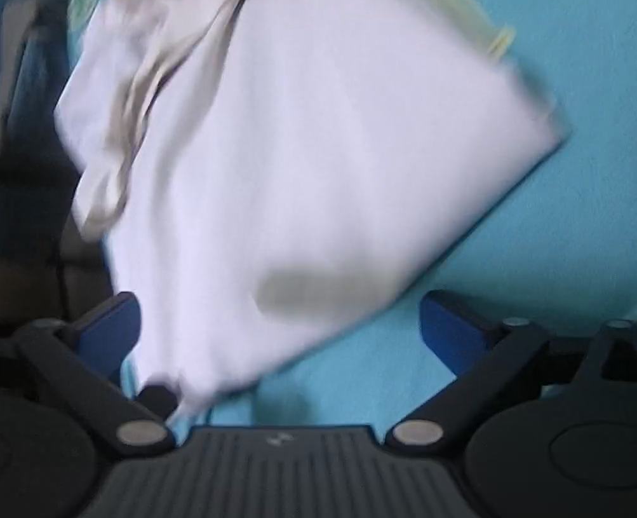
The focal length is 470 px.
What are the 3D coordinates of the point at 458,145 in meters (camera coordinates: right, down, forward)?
(0.045, -0.035, 0.142)

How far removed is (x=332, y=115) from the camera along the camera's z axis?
0.18 m

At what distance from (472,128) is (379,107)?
4.1 centimetres

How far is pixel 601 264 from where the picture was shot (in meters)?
0.12

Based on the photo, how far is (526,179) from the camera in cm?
13.6

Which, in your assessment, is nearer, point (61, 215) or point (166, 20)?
point (166, 20)

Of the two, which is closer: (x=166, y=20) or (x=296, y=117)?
(x=296, y=117)

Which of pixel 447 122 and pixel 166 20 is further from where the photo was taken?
pixel 166 20

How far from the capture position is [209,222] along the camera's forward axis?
214 mm

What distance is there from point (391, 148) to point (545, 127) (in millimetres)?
57

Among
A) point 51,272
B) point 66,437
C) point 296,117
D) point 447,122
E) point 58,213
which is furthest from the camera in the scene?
point 51,272

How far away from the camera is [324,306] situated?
0.18m

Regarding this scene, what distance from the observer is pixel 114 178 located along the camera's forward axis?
0.30 meters

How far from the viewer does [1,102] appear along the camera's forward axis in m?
0.93

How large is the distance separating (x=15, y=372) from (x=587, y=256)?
147 mm

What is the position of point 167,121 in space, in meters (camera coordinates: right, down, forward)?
(-0.079, -0.071, 0.231)

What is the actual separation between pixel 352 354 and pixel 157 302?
4.30 inches

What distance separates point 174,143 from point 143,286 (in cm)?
7.9

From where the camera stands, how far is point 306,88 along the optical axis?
0.19 m

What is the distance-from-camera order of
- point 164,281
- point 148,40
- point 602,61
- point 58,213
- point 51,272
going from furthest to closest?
point 51,272 → point 58,213 → point 148,40 → point 164,281 → point 602,61

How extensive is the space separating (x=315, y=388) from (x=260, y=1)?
7.25 inches

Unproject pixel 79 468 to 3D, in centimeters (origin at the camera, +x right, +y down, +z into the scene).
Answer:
(-2.8, 2.7, 4.8)

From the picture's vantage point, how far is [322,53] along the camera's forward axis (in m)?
0.18
